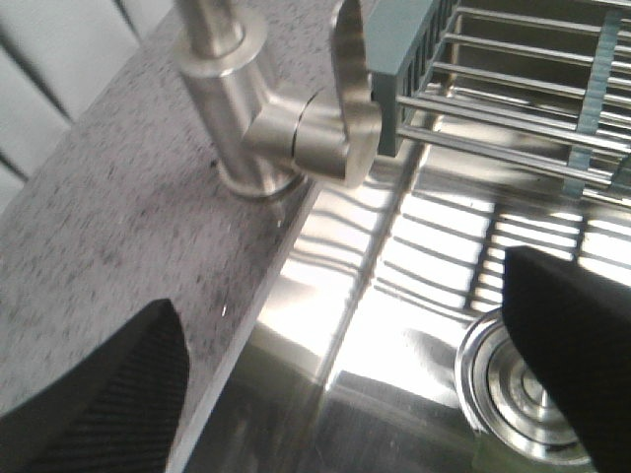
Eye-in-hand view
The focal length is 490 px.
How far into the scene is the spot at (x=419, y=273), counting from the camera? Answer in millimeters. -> 441 mm
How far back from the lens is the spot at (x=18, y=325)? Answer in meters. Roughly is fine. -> 0.26 m
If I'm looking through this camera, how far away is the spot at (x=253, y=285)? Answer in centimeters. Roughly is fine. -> 26 cm
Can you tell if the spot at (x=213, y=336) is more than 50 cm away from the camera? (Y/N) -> N
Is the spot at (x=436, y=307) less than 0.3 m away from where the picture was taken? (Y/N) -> N
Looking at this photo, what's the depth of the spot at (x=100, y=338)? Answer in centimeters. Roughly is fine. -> 25 cm
